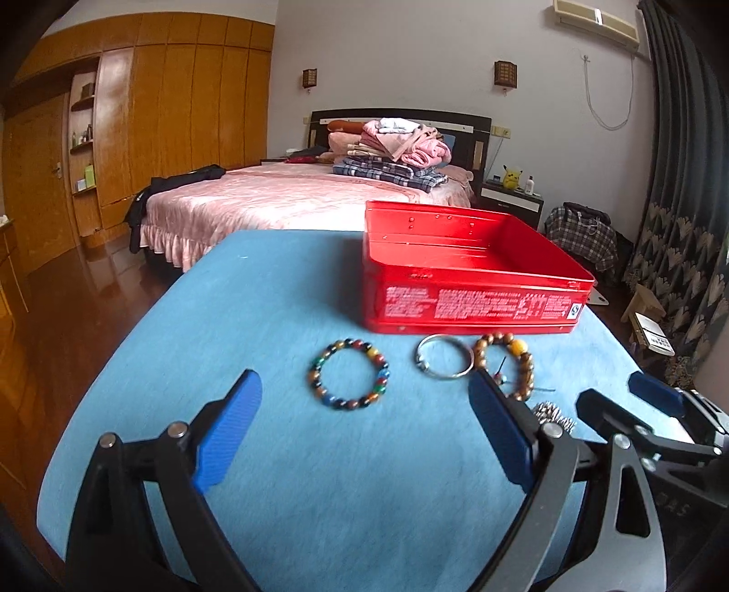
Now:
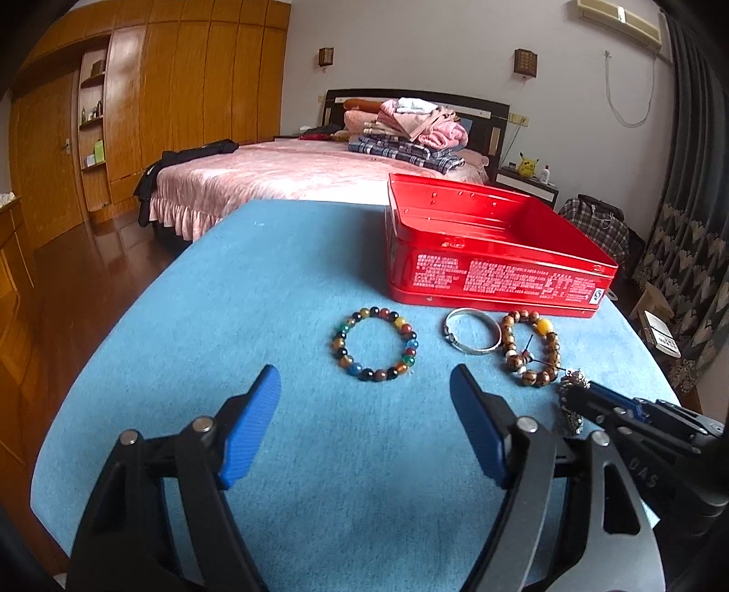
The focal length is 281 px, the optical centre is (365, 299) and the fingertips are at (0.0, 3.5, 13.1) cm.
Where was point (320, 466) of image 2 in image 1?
[297, 489]
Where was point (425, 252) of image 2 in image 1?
[394, 284]
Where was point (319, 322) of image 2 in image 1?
[297, 355]
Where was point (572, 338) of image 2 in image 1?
[549, 355]
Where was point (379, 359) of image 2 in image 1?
[352, 389]
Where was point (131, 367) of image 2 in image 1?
[126, 400]
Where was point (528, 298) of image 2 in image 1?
[501, 320]
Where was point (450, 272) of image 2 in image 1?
[420, 302]
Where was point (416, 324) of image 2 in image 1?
[388, 353]
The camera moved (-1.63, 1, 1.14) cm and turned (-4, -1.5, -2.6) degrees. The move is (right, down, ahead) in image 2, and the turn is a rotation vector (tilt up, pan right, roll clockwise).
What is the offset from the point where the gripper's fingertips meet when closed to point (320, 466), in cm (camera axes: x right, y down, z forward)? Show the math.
Same point in image 1: (297, 489)
Lens distortion: too large to triangulate
Depth ≈ 12.2 cm
Right of the camera ≈ -2.3 cm
Down from the camera ≈ 8.4 cm
Offset = (right, down, depth) − fingertips = (-2.3, 8.4, 12.2) − (0.0, 3.5, 13.1) = (-2.3, 4.9, -0.9) cm
Is that point where the fingertips would close? no
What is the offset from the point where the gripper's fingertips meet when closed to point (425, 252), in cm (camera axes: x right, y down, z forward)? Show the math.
Same point in image 1: (394, 284)
Lens distortion: too large to triangulate
Depth ≈ 20.8 cm
Right of the camera ≈ 4.6 cm
Down from the camera ≈ -3.6 cm
Offset = (right, down, depth) − fingertips = (4.6, -3.6, 20.8) − (0.0, 3.5, 13.1) = (4.6, -7.1, 7.7) cm
Is that point where the fingertips would close? no
